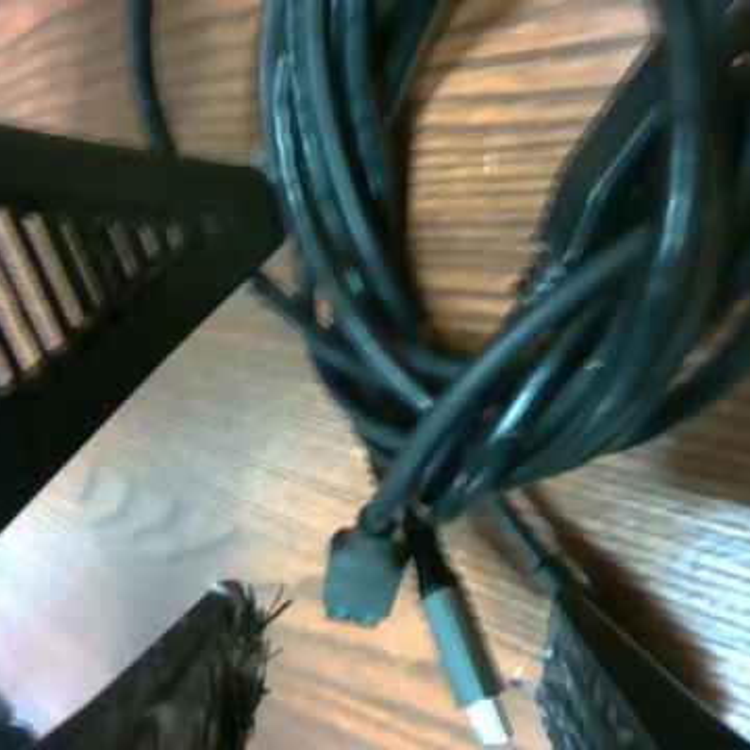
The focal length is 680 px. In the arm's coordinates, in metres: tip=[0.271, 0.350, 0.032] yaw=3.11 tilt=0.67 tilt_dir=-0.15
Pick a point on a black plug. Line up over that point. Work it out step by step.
Black plug: at (367, 555)
Where the gripper would land: (552, 497)
Offset right in the image ~ -0.026 m
Offset up in the image ~ -0.011 m
Image right, in the arm's axes = (cos(yaw), sin(yaw)) = (cos(3.11), sin(3.11)) = (-1.000, 0.032)
Image up, in the arm's axes = (-sin(yaw), cos(yaw)) = (-0.032, -1.000)
Move = offset right * image right + offset up * image up = -0.026 * (-1.000, 0.032) + (-0.011) * (-0.032, -1.000) = (0.026, 0.010) m
New position = tip + move = (0.271, 0.350) + (0.026, 0.010) = (0.297, 0.360) m
Distance to move = sqrt(0.026**2 + 0.010**2) = 0.028 m
Lined up already (within 0.02 m)? 0.028 >= 0.02, so no
